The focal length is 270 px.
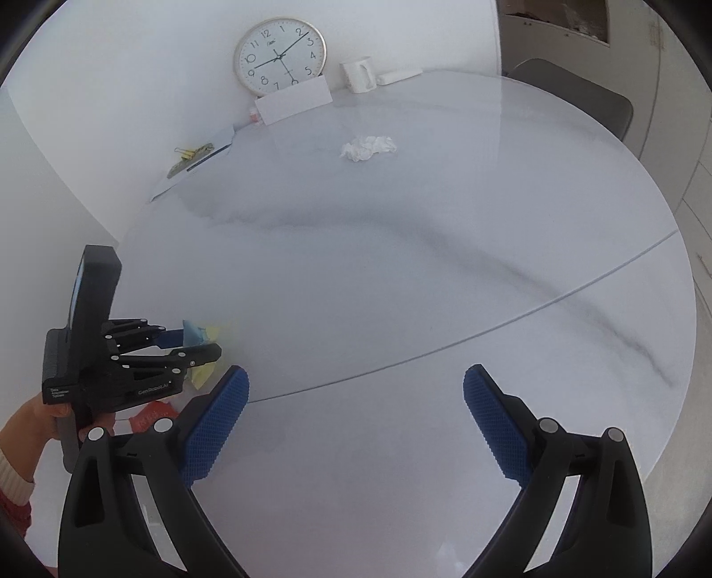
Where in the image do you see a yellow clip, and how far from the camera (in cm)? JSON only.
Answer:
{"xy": [192, 154], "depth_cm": 64.4}

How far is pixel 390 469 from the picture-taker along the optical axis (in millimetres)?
189

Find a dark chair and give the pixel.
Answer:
(580, 102)

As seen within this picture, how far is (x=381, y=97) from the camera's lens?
55.6cm

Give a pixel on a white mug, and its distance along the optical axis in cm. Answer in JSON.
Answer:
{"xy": [358, 75], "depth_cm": 55.1}

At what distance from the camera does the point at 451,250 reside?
0.919 ft

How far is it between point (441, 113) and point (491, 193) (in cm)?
27.5

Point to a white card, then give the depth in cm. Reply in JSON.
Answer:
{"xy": [293, 103], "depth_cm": 58.3}

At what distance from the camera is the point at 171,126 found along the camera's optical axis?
0.59 metres

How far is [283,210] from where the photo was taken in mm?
383

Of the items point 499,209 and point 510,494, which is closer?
point 510,494

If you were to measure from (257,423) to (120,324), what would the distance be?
0.565ft

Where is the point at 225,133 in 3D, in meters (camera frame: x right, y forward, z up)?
(-0.388, 0.664, 0.486)

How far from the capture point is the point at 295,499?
0.19 m

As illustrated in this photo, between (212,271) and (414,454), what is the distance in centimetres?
33.9

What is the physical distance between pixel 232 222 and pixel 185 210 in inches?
7.45

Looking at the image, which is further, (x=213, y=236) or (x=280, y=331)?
(x=213, y=236)

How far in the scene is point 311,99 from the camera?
22.93 inches

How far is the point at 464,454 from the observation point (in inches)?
7.12

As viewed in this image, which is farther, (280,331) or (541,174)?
(541,174)

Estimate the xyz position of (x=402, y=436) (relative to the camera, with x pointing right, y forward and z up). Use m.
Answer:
(0.039, 0.201, -0.116)

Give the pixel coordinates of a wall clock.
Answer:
[281,54]
